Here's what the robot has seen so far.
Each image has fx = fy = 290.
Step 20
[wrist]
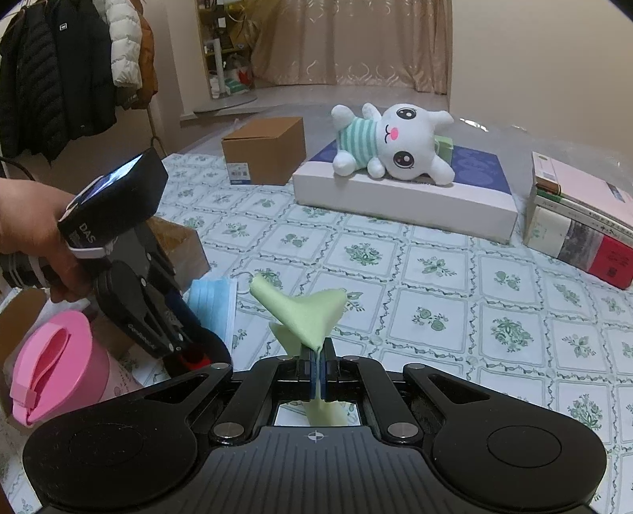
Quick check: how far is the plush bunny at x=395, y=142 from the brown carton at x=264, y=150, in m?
0.253

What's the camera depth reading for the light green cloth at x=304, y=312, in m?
0.131

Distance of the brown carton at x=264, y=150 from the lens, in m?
0.531

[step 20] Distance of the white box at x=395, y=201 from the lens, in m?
0.429

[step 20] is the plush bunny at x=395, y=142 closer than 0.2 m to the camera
No

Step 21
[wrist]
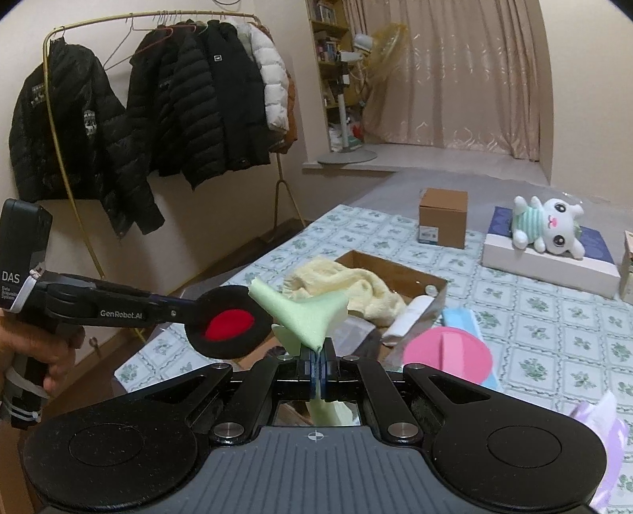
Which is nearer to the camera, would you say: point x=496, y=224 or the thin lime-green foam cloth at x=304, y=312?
thin lime-green foam cloth at x=304, y=312

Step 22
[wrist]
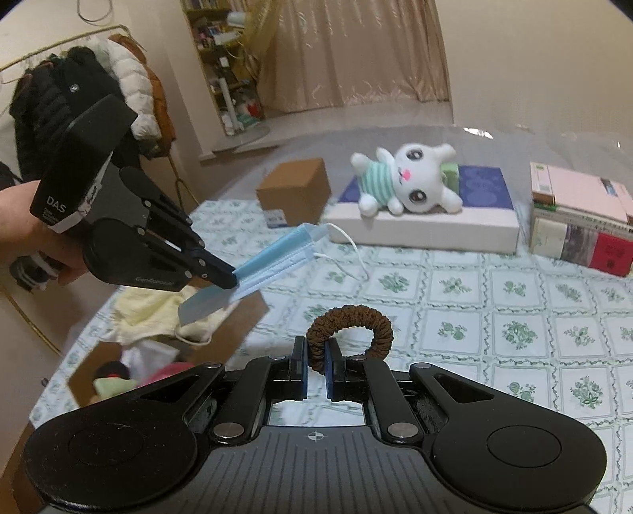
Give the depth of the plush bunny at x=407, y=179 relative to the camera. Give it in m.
0.472

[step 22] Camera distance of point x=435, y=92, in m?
1.590

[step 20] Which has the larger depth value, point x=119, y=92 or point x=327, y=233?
point x=119, y=92

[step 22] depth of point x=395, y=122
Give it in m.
1.282

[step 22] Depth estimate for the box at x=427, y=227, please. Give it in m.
0.486

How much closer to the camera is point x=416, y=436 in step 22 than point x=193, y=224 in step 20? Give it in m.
0.434

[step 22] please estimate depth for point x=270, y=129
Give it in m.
1.737

